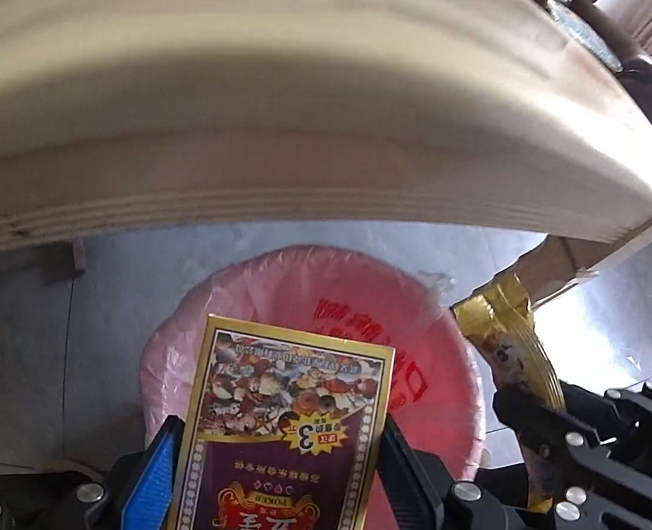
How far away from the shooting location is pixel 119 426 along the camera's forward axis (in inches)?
16.04

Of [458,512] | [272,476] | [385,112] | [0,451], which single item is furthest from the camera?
[0,451]

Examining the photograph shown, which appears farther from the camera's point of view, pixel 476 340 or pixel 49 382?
pixel 49 382

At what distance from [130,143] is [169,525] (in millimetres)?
125

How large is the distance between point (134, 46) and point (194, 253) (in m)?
0.503

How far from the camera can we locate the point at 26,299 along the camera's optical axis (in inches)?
17.58

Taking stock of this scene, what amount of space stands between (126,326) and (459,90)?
518 millimetres

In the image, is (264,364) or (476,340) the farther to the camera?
(476,340)

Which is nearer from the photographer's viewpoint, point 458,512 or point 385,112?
point 458,512

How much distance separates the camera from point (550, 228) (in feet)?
0.849

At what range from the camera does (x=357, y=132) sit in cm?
12.8

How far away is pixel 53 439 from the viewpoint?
1.204 feet

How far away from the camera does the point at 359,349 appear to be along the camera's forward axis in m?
0.110

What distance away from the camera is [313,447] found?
0.095 metres

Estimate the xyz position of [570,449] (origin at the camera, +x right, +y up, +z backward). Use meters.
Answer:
(0.087, -0.057, -0.093)

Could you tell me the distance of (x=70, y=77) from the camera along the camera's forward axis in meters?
0.080

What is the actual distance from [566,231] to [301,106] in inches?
10.32

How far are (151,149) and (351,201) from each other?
0.112m

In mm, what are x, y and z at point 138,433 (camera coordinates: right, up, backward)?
(-254, -225, -411)

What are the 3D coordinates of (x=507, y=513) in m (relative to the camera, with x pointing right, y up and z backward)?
(0.048, -0.057, -0.066)

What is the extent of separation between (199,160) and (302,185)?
59 millimetres

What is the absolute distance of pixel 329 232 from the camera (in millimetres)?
644

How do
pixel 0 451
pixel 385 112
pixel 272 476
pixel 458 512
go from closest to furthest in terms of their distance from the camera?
pixel 458 512
pixel 272 476
pixel 385 112
pixel 0 451
